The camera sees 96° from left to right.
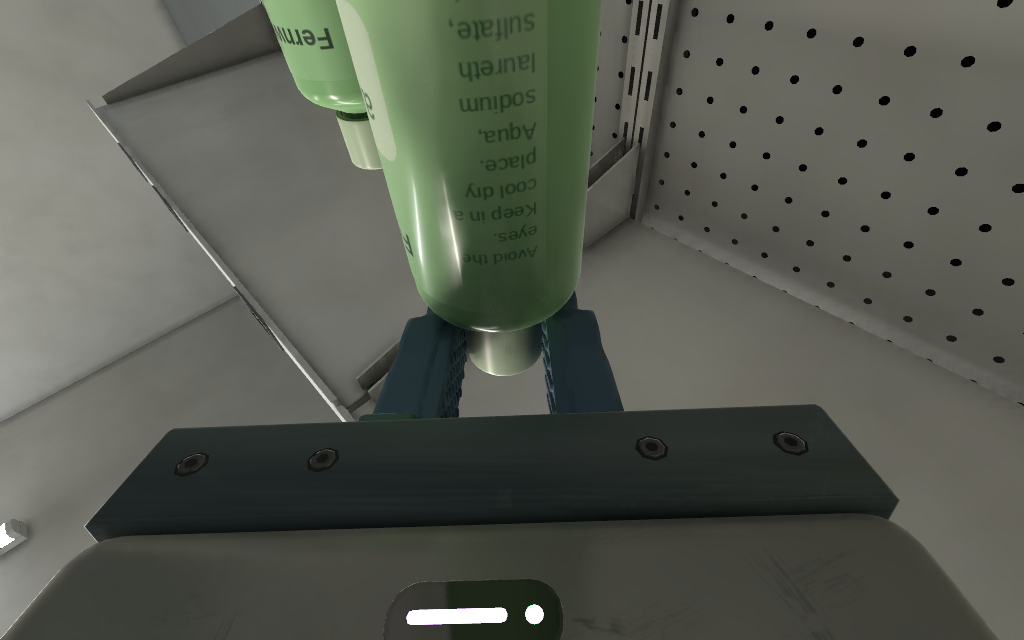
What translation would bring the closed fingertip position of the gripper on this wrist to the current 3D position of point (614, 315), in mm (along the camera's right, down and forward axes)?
(95, 4, 254)

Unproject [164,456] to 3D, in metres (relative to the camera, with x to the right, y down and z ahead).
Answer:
(-0.055, 0.022, 0.074)

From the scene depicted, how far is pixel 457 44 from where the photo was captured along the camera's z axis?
0.220 feet

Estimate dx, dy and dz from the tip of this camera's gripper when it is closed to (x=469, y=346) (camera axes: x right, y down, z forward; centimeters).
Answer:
(-1.1, 1.7, -1.9)

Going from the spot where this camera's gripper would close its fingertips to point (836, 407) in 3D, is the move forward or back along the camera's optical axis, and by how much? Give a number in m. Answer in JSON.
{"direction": "forward", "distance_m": 0.179}

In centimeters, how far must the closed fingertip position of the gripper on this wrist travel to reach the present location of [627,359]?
24.5

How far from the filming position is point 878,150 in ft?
1.074

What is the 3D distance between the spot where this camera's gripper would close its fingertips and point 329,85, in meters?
0.100

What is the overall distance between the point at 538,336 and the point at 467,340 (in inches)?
0.87

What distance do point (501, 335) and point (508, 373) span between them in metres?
0.019

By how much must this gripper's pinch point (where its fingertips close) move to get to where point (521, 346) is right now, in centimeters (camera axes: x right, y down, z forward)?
(0.6, 1.6, -2.6)

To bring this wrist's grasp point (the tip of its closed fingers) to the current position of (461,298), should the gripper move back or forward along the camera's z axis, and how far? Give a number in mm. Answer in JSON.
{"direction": "back", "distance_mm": 56}

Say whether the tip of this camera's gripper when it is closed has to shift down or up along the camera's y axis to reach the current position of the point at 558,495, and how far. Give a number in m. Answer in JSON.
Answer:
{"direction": "down", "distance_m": 0.032}

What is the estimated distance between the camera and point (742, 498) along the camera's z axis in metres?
0.062

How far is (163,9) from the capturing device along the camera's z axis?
1700 mm

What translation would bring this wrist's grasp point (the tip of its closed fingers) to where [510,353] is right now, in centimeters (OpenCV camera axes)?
(0.2, 1.8, -2.5)

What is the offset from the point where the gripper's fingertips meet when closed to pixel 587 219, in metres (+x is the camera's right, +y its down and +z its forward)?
(0.077, -0.091, 0.291)

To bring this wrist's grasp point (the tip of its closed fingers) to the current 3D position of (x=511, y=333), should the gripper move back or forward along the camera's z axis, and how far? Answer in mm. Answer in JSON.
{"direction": "back", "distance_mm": 32}

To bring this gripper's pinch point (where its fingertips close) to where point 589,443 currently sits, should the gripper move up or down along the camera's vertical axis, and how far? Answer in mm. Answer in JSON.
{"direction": "down", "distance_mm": 27}

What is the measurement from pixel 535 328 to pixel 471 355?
0.024 metres
